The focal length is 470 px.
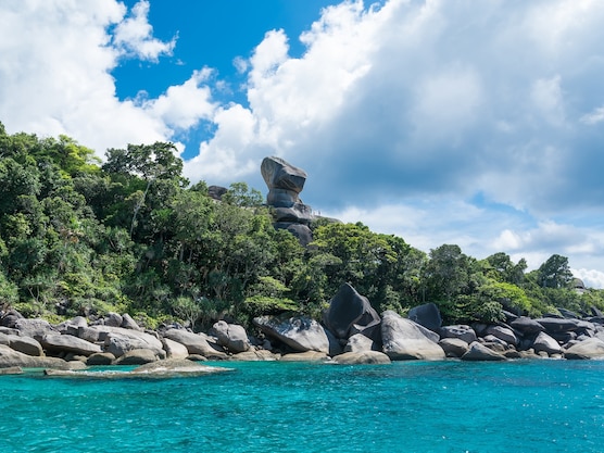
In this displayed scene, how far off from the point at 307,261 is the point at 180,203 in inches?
476

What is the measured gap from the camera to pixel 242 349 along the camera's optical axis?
29.7 meters

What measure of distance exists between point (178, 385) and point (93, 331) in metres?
9.30

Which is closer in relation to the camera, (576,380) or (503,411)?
(503,411)

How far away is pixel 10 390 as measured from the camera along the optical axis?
46.6 feet

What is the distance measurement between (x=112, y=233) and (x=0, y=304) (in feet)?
40.7

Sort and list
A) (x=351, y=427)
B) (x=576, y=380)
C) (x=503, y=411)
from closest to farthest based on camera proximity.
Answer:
(x=351, y=427) → (x=503, y=411) → (x=576, y=380)

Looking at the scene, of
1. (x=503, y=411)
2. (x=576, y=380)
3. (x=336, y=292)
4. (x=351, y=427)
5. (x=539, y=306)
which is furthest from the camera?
(x=539, y=306)

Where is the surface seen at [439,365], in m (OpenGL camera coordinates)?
(7.71, -7.81, -26.90)

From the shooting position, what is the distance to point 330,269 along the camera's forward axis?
40.2m

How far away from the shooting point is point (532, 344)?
122 ft

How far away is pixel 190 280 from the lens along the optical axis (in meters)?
38.5

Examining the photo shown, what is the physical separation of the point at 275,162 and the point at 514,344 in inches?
1240

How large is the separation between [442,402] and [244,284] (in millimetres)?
24734

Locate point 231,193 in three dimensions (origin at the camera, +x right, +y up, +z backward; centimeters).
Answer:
(-662, 307, -4460)

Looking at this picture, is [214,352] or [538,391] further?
[214,352]

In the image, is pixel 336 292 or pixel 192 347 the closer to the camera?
pixel 192 347

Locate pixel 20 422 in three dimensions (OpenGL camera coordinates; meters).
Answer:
(-6.35, -4.41, -10.50)

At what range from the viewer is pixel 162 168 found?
43.1m

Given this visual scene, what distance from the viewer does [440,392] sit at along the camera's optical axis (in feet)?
54.6

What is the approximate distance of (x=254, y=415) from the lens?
12.2m

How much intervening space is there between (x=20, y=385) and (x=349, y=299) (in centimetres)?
2315

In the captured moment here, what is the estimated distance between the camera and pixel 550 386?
19.1 metres
